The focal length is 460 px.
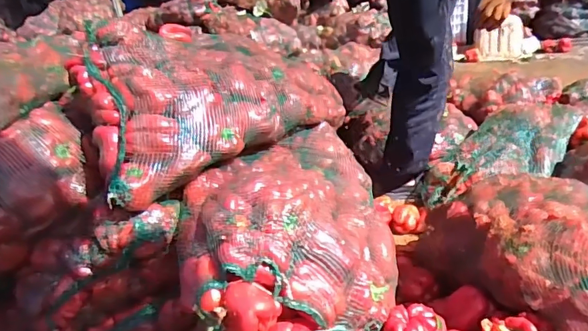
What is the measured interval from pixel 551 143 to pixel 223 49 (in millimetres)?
1101

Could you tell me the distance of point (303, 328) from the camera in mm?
751

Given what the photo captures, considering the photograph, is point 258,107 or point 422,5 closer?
point 258,107

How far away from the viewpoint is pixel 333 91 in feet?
4.315

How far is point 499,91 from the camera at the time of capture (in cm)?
215.4

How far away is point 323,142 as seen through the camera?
3.774ft

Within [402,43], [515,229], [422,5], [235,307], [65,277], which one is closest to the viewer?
[235,307]

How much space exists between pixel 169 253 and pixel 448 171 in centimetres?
106.9

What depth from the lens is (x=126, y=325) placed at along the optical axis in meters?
0.989

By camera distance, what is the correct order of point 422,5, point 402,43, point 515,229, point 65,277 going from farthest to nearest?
point 402,43 → point 422,5 → point 65,277 → point 515,229

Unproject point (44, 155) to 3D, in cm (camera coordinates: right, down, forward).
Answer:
(-51.1, -2.1, 93.2)

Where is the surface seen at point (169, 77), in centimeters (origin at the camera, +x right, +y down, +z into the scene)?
(-25.5, -18.1, 93.6)

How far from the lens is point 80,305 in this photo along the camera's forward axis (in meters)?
0.926

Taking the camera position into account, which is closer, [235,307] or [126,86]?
[235,307]

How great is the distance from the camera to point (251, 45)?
125.6cm

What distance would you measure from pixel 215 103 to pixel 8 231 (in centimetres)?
47.2

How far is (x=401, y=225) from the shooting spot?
147.2 centimetres

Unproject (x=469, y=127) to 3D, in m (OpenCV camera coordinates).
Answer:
(0.726, -0.158, 1.883)

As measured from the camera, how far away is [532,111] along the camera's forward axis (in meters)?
1.615

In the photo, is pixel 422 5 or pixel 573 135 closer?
pixel 422 5

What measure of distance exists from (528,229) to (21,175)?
96.0 centimetres

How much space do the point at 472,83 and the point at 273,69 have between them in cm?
155.6

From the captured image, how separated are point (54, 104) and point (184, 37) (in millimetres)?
353
